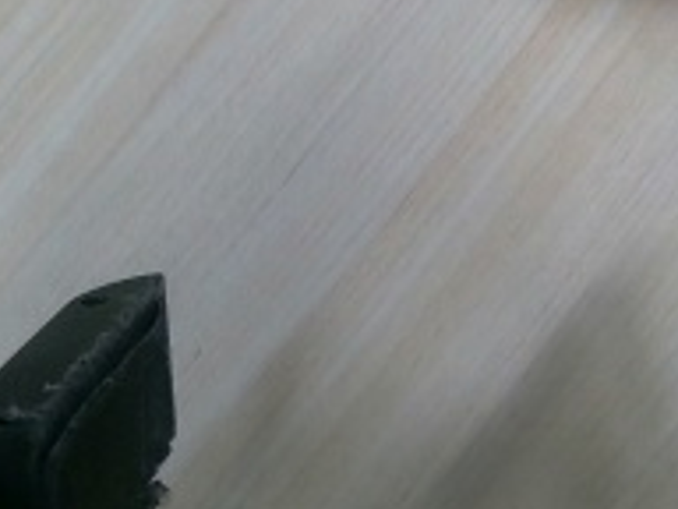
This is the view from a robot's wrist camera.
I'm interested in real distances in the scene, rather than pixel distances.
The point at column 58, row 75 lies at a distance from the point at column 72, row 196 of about 2.3cm.
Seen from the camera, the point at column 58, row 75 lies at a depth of 14.3cm.
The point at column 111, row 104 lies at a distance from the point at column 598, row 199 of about 8.8cm.
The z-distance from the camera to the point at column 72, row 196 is 13.8cm.
